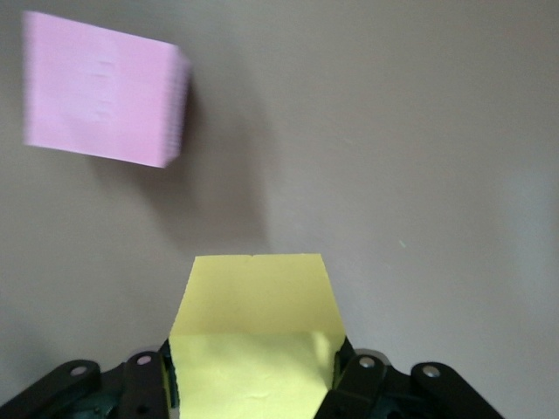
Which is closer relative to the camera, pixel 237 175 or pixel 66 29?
pixel 66 29

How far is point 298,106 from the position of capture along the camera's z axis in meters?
0.23

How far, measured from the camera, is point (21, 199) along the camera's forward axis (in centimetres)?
22.4

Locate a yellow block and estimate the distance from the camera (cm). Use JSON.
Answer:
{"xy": [253, 336], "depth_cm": 11.0}

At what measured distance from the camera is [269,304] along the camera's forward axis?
0.13m

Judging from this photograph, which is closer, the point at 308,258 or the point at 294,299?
the point at 294,299

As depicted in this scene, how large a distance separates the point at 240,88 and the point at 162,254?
0.430ft

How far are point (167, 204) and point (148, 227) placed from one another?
22 millimetres

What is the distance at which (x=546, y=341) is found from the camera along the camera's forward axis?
1.090 feet

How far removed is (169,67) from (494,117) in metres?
0.24

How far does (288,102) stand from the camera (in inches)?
9.16

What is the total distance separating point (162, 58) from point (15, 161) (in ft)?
0.44

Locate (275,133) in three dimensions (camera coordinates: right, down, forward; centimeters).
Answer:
(-0.5, -5.6, 23.7)

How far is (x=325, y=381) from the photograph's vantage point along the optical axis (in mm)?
118

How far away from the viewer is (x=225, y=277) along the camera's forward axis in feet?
0.47

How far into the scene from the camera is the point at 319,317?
11.9 cm

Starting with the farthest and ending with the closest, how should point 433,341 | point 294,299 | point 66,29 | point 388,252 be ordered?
point 433,341, point 388,252, point 66,29, point 294,299

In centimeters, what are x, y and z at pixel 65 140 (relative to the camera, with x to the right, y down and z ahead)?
(-10.6, -3.6, 16.5)
